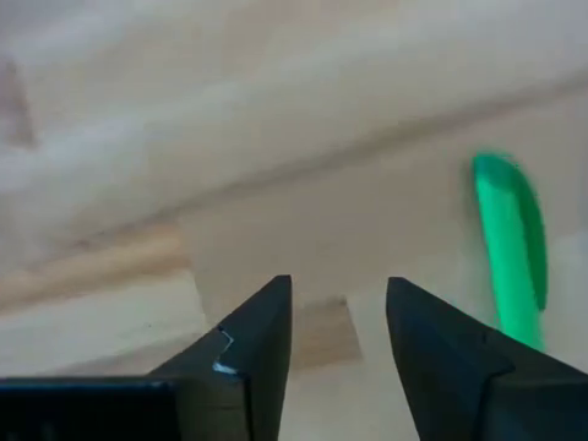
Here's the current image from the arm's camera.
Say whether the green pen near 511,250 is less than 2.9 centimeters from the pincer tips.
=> no
